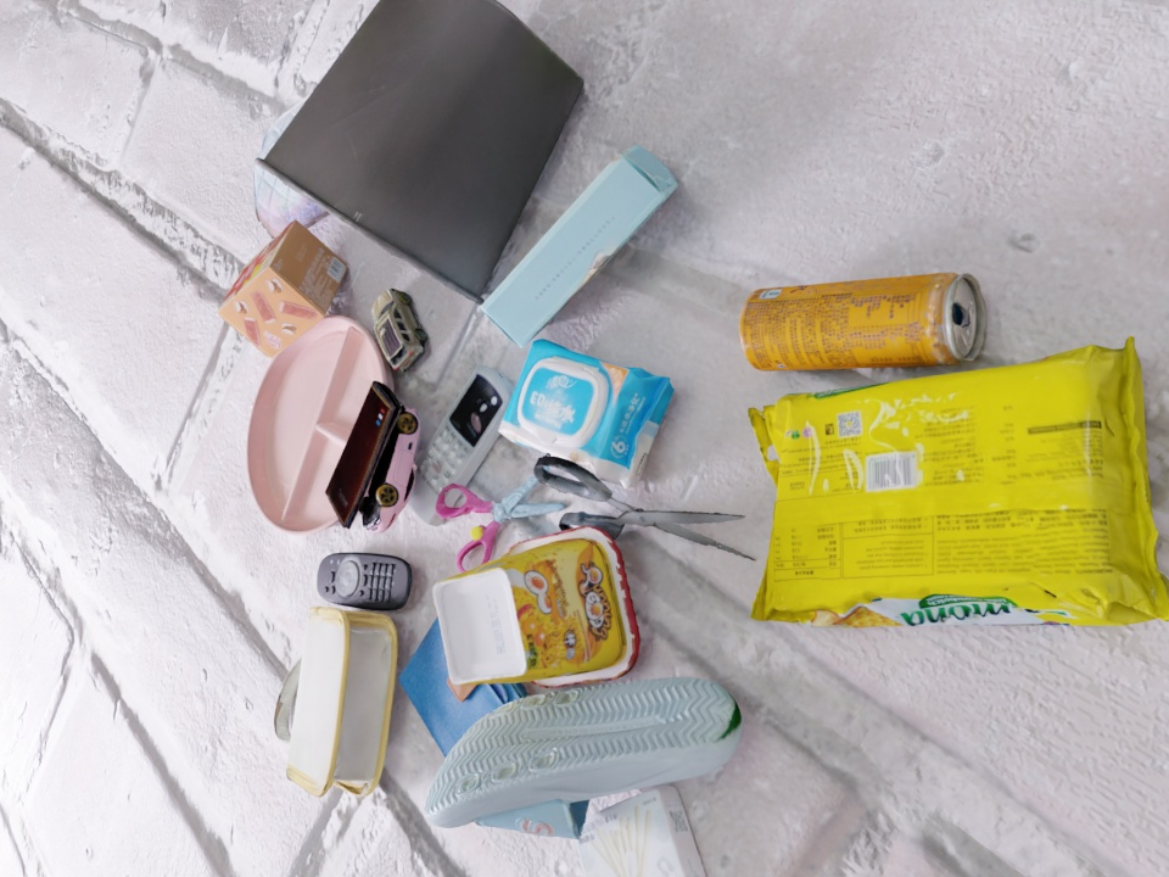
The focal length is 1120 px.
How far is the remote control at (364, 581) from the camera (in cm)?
104.9
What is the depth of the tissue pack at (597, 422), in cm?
87.7
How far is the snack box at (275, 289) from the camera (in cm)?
116.6
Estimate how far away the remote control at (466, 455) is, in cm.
100.1
